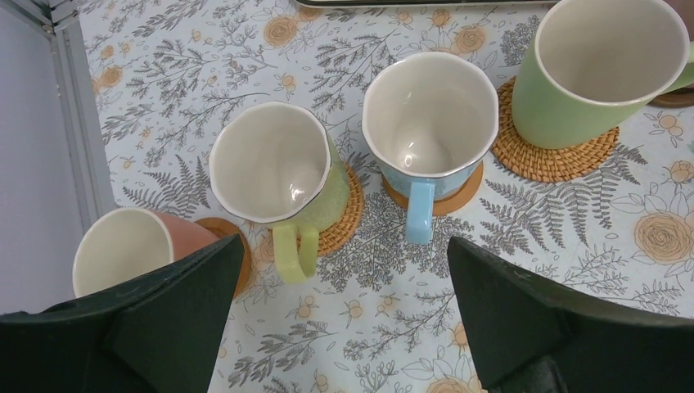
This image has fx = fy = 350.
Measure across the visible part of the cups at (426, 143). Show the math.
Actual size ≈ 7.9 cm
Edge pixels: (364, 103), (472, 173)
Size in the image = √((472 − 364)² + (173 − 103)²) = 129 px
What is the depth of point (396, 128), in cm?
28.9
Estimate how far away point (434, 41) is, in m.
0.35
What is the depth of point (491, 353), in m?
0.10
